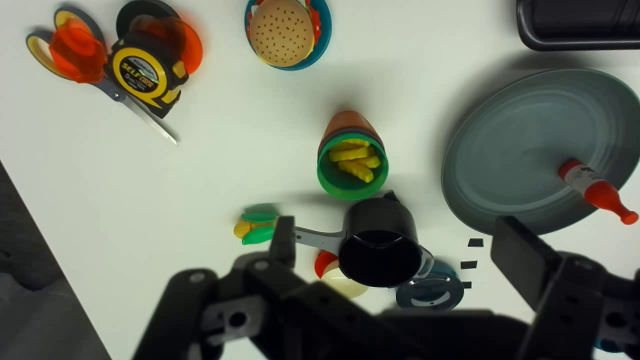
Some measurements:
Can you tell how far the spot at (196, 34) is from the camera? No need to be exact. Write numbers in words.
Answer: Forty-four centimetres.
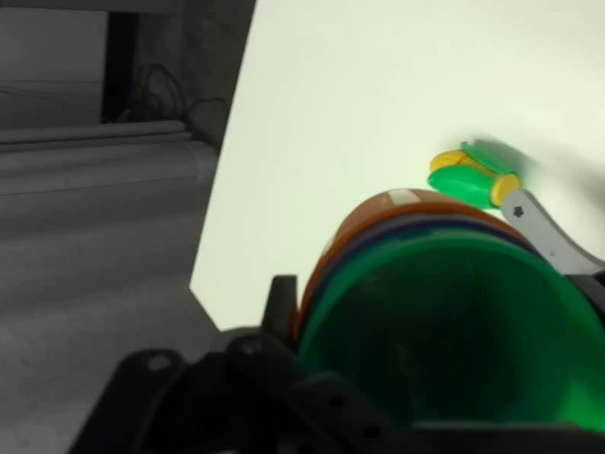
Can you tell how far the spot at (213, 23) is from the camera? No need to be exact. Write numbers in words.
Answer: Two hundred thirty-seven centimetres.
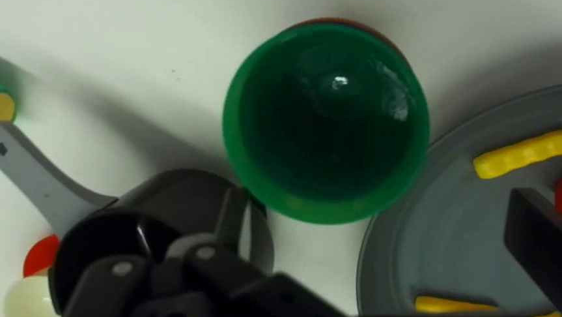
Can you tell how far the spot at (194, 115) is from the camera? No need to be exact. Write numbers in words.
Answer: Thirty-one centimetres.
